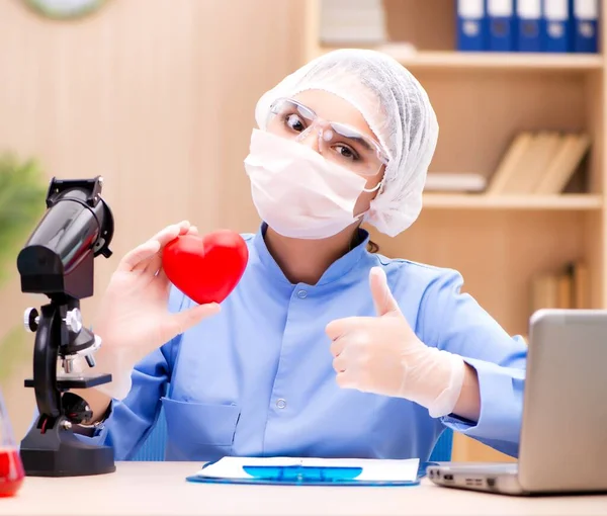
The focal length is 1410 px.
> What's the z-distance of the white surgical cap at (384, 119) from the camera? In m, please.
Approximately 1.678 meters.
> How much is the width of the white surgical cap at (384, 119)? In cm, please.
The white surgical cap at (384, 119): about 21.7 centimeters.
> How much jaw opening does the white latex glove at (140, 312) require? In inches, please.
That'd be about 3.7 inches.
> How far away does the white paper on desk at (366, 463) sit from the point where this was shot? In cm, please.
Estimated at 143.8 centimeters.
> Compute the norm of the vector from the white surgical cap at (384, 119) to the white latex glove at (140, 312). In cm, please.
Somewhere around 39.8 centimeters.
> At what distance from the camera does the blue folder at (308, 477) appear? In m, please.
The blue folder at (308, 477) sits about 1.342 meters away.
